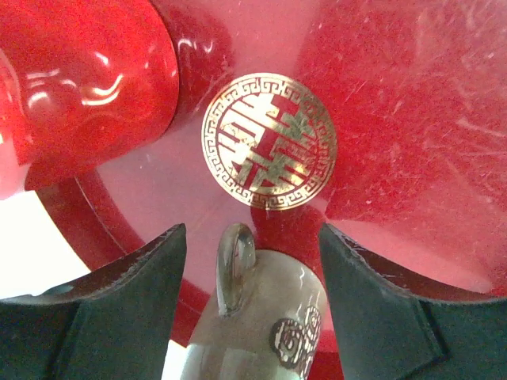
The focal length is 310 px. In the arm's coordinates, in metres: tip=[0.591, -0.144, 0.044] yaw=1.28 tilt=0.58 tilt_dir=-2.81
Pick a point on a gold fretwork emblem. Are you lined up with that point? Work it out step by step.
Gold fretwork emblem: pixel (270, 136)
Spot straight below the gripper: (268, 207)
Gap right in the image: about 0.002 m
Gap up in the image: about 0.040 m
Image right, in the arm's axes = (cos(yaw), sin(yaw)) = (cos(1.28), sin(1.28)) = (0.287, 0.958)
Image up, in the arm's axes = (-sin(yaw), cos(yaw)) = (-0.958, 0.287)
Move = gap right * image right + gap up * image up = 0.002 * (0.287, 0.958) + 0.040 * (-0.958, 0.287) = (-0.038, 0.013) m
Target = tip + move = (0.591, -0.144) + (-0.038, 0.013) = (0.553, -0.131) m
Distance to move = sqrt((-0.038)^2 + 0.013^2) = 0.040 m
Lined up (within 0.02 m)? 0.040 >= 0.02, so no
